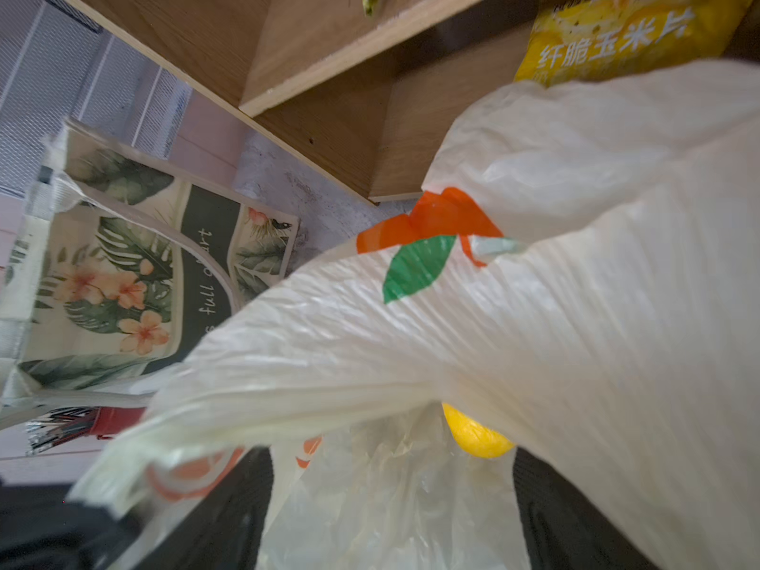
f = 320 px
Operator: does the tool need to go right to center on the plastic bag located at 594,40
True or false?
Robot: true
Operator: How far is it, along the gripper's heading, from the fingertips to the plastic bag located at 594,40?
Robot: 19.9 centimeters
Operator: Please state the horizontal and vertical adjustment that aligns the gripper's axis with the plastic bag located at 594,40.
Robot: right: 14.2 centimeters, then up: 12.6 centimeters
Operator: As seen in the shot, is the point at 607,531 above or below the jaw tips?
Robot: below
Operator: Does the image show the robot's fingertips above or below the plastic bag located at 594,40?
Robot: below
